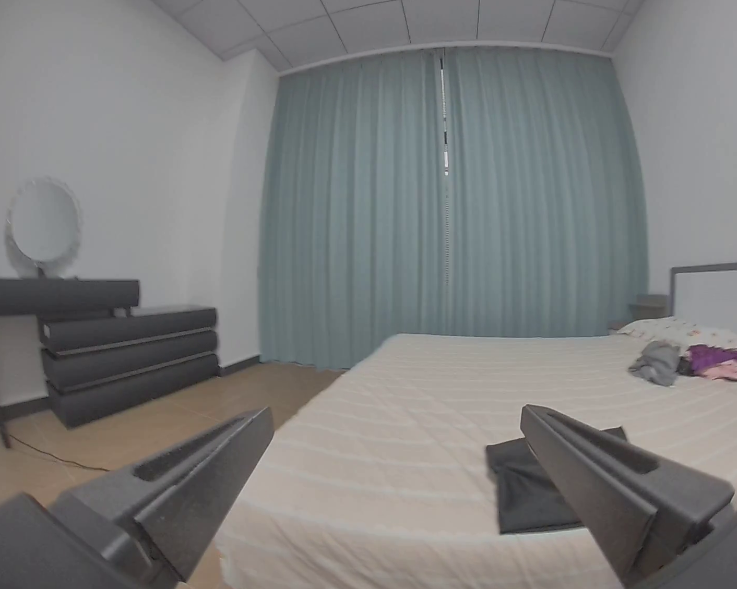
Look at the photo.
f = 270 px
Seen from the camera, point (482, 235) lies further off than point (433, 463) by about 1.40 meters.
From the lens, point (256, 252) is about 2.33 meters away.
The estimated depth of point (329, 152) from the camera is 2.16 meters.
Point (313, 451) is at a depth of 0.49 meters.
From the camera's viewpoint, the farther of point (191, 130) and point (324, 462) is point (191, 130).
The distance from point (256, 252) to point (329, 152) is 1.08 meters.
